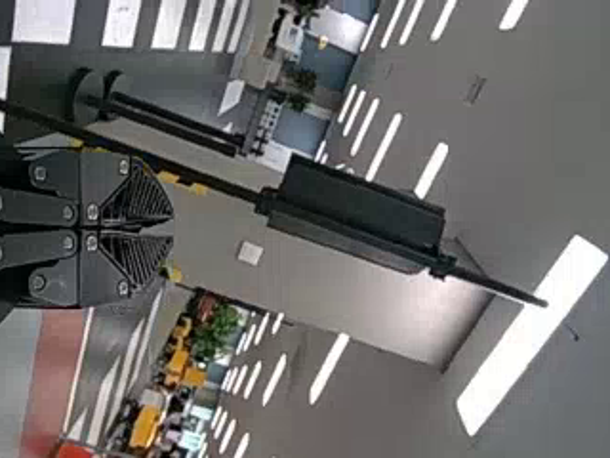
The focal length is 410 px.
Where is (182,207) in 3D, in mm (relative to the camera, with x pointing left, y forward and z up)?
(709, 2376, 127)

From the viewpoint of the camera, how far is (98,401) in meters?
5.364

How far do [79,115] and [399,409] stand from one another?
2987 millimetres

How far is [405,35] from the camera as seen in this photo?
7957mm

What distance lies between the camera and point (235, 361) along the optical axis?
38.916 ft

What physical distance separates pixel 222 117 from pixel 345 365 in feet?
14.033

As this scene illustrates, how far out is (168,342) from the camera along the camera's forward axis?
9.587m

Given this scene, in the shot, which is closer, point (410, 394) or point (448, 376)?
point (448, 376)

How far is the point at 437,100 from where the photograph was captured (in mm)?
4873

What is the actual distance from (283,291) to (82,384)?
315.3cm

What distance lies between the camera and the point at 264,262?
8.195ft

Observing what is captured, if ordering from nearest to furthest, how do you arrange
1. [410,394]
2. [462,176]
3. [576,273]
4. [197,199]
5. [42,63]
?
[42,63] < [576,273] < [197,199] < [410,394] < [462,176]

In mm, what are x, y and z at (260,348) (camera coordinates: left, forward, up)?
(1181, 10870, -3139)

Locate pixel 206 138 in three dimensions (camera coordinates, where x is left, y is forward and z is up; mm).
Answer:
(546, 2290, 505)

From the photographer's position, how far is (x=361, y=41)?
39.601 ft

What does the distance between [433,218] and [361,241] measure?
1.082ft

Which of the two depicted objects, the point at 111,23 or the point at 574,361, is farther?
the point at 111,23

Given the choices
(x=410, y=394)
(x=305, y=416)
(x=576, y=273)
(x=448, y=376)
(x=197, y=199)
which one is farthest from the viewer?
(x=305, y=416)

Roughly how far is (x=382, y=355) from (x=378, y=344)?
1268 millimetres

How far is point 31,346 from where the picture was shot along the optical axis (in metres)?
2.815

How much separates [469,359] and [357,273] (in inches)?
35.59

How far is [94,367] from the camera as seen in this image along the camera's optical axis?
4.584 meters

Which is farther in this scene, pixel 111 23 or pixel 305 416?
pixel 305 416
